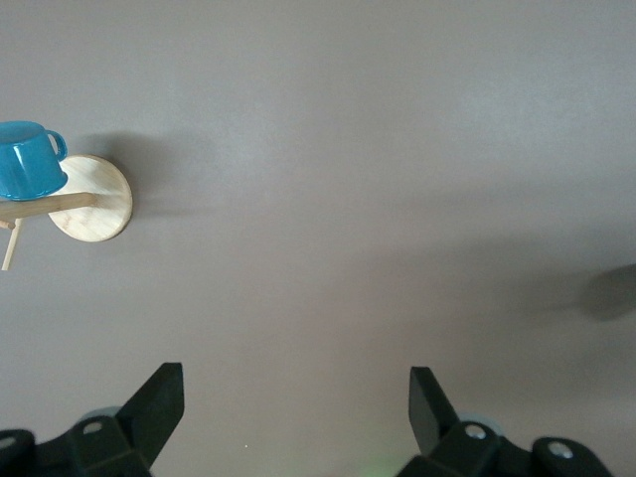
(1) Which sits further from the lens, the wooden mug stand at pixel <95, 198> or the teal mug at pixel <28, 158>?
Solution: The wooden mug stand.
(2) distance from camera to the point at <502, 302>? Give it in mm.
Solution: About 607 mm.
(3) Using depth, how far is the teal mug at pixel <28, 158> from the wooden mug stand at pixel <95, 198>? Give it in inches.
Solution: About 5.7 in.
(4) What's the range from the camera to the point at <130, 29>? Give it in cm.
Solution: About 53.7 cm.
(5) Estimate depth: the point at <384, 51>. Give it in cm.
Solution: About 53.6 cm.
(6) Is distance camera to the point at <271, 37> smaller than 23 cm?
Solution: No.
